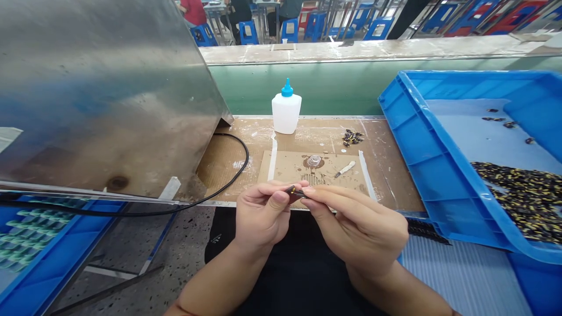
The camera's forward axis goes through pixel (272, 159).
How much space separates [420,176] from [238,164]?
479 millimetres

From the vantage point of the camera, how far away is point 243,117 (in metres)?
0.529

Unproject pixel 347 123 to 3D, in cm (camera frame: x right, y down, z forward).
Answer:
(26.6, -16.8, 48.7)

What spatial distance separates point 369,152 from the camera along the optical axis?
1.368 ft

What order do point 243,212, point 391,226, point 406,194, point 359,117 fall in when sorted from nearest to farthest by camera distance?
1. point 391,226
2. point 243,212
3. point 406,194
4. point 359,117

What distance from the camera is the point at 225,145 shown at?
1.488 feet

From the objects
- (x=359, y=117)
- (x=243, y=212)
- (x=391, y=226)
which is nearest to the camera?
(x=391, y=226)

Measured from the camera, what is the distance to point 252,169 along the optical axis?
40.0cm

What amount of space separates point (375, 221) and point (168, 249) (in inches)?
56.93

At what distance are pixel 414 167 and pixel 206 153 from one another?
0.594 meters

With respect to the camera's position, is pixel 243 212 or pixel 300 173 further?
pixel 300 173

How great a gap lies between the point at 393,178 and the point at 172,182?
52.3cm

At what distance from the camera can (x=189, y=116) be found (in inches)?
11.28

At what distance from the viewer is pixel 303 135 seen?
0.460 metres

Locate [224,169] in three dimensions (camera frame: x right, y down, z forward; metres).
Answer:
(-0.140, 0.040, 0.404)

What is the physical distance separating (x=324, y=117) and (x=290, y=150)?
9.40 inches

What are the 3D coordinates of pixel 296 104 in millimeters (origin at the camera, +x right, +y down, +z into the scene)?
(62, -187, 354)

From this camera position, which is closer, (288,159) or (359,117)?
(288,159)

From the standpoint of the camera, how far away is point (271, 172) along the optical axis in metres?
0.387

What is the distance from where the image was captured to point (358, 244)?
0.133m

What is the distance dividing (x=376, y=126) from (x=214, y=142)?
562 millimetres

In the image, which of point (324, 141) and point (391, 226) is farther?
point (324, 141)

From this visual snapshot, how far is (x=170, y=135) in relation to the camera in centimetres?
24.2
